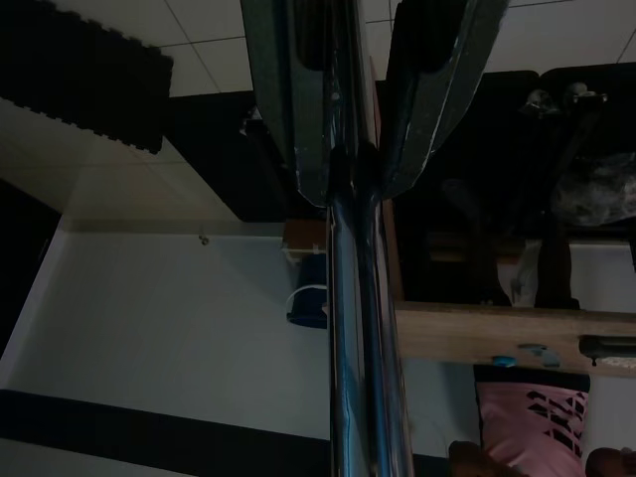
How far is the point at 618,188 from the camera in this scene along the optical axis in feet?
3.609

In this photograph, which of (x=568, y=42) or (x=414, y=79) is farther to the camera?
(x=568, y=42)

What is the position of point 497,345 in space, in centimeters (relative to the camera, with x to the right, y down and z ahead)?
(39.3, 22.2, 86.1)

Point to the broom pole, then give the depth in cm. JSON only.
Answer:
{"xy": [357, 349], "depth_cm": 8.2}

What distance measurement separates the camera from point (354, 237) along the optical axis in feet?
0.293

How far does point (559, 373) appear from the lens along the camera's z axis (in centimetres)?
105.7

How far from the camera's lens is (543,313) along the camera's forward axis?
65.7 centimetres

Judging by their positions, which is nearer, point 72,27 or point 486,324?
point 486,324

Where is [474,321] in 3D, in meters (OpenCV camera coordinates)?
(0.289, 0.143, 0.727)

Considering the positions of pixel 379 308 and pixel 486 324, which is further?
pixel 486 324

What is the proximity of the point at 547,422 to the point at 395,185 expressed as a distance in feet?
3.856

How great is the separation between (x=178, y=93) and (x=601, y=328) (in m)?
1.131

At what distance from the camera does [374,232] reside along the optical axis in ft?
0.295

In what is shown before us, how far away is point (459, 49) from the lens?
0.209 feet

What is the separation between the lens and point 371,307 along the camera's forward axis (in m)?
0.085

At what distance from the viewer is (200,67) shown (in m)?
1.005

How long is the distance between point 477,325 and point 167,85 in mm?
978

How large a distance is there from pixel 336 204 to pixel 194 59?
1.048 meters
